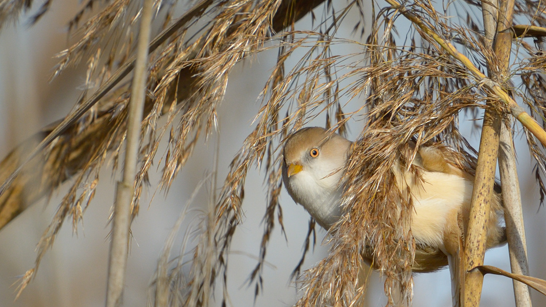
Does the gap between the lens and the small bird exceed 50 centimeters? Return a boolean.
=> false
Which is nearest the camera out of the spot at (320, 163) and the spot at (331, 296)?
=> the spot at (331, 296)
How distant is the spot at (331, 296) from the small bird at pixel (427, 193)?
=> about 6.5 centimeters
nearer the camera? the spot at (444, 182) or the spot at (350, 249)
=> the spot at (350, 249)
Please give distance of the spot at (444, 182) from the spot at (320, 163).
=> about 6.5 centimeters
